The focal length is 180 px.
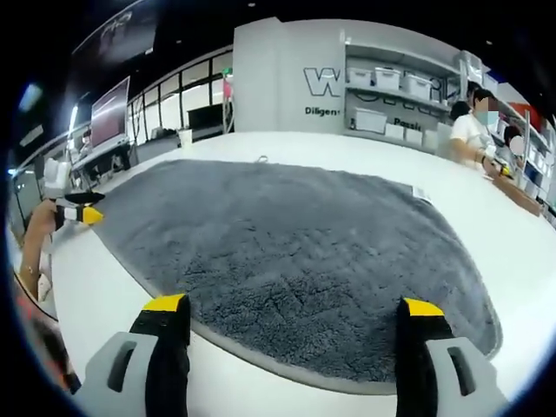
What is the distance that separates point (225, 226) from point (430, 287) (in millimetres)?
216

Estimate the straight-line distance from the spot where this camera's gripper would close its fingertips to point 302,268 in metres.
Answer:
0.022

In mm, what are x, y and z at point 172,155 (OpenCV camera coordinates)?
(-469, -248, 614)

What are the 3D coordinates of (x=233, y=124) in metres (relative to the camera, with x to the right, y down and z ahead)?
(-0.865, -1.468, 2.584)

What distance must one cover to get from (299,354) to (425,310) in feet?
0.259

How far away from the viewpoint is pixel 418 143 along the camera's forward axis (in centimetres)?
173.8

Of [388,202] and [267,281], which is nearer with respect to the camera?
[267,281]

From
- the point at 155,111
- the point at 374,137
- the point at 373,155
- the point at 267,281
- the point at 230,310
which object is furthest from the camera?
the point at 155,111

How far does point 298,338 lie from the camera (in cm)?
9.5

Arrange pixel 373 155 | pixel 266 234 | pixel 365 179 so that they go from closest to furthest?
pixel 266 234 → pixel 365 179 → pixel 373 155

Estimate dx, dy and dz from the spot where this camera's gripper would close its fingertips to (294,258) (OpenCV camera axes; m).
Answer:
(-0.005, -0.019, 0.029)

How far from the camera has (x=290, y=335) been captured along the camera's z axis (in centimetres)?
9.6

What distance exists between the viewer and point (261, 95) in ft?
7.535

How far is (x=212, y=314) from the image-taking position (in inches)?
4.18

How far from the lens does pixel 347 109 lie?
216.2 centimetres

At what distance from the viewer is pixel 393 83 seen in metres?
1.318

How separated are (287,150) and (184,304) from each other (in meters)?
0.525

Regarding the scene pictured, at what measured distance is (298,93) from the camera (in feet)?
7.329

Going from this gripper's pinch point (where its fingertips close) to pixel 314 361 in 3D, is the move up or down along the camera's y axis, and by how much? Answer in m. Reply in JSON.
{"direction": "down", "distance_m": 0.028}

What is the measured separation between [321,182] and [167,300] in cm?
26.2

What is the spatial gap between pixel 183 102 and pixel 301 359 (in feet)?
16.254

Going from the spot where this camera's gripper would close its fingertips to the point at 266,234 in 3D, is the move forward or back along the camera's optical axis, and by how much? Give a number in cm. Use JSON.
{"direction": "forward", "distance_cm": 5.8}

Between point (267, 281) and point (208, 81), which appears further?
point (208, 81)

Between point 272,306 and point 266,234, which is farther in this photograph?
point 266,234

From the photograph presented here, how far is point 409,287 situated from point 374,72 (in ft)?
7.293

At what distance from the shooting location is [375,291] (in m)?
0.122

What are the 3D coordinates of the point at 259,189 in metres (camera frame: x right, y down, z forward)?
(-0.042, -0.040, 0.271)
